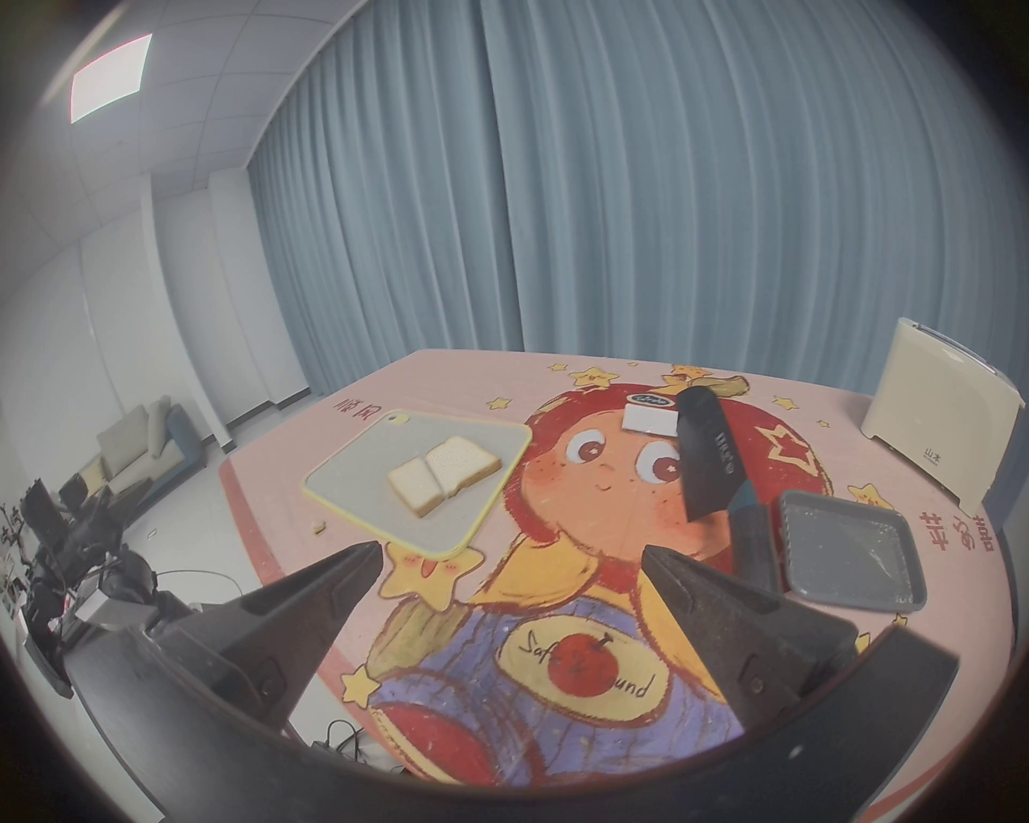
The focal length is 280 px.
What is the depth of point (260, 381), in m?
2.564
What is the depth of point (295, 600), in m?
0.048
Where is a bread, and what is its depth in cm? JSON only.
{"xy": [459, 464], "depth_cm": 28.4}
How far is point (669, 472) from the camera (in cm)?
24.7
